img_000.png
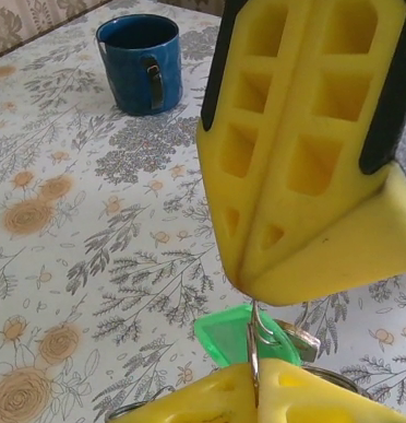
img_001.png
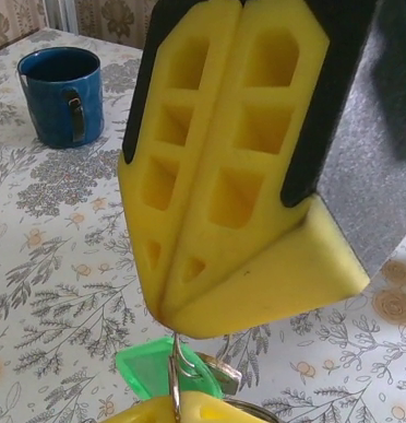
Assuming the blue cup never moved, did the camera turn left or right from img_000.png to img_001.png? Right
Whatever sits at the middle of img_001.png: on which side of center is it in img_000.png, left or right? Right
